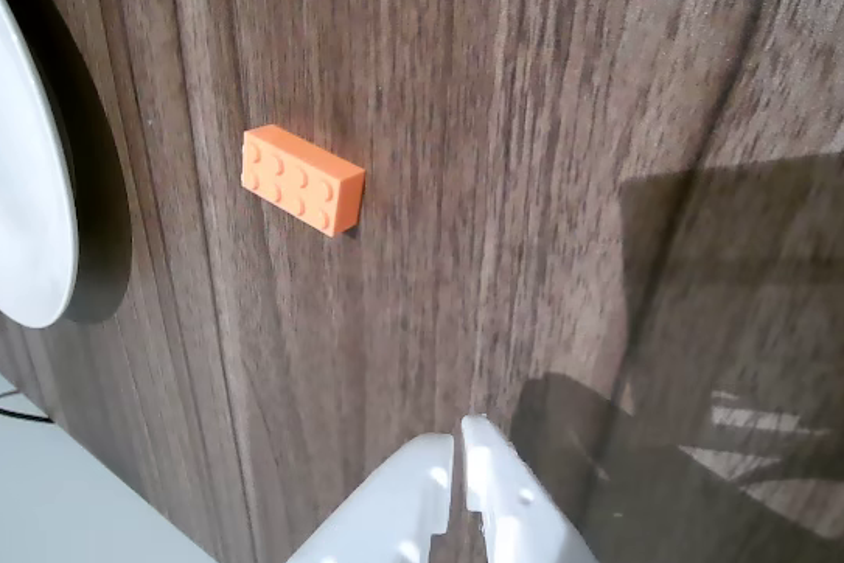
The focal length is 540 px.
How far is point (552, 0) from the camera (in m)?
0.105
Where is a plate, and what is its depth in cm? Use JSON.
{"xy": [3, 153], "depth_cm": 25.7}
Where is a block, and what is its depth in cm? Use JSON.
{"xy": [302, 178], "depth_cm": 14.2}
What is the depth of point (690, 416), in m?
0.121
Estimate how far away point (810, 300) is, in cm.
10.1
